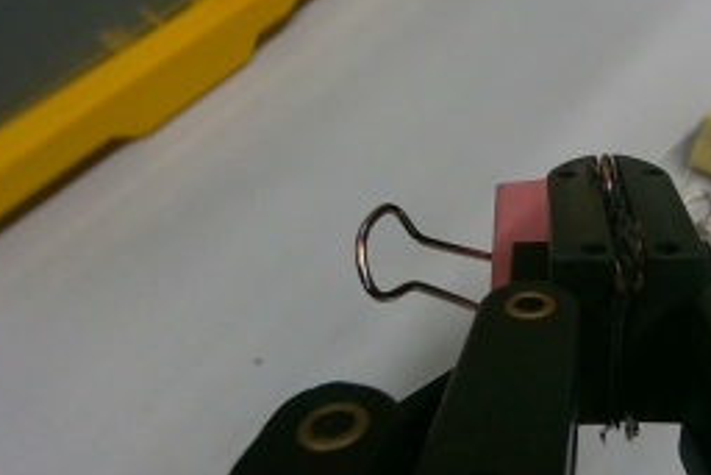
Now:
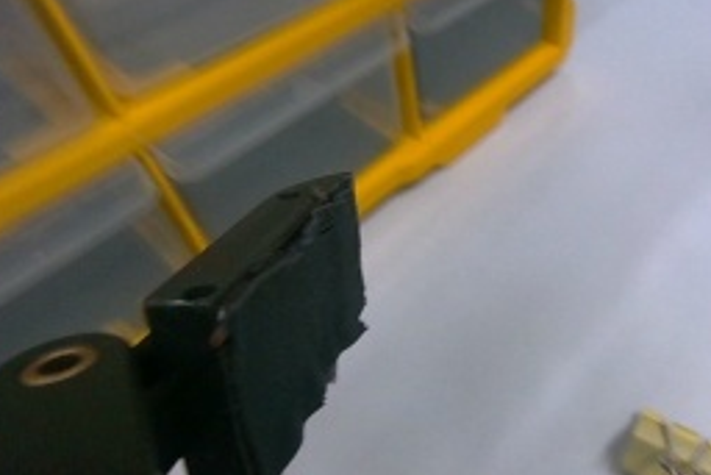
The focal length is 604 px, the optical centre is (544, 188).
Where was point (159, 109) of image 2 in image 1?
out of view
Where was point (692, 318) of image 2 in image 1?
out of view
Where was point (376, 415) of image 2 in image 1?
[409, 120]
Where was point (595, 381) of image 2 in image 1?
[657, 87]
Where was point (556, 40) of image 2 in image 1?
out of view
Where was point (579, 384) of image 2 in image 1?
[637, 90]
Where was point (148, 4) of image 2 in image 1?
out of view
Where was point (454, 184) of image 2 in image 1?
out of view
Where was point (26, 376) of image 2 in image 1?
on the gripper
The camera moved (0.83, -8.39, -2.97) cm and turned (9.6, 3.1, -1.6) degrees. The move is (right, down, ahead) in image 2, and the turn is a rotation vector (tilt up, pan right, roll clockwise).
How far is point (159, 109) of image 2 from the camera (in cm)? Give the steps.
Same point in image 1: out of view, so can't triangulate
Depth ~ 19.9 cm
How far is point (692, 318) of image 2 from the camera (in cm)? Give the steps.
Same point in image 1: out of view, so can't triangulate
Depth ~ 29.0 cm
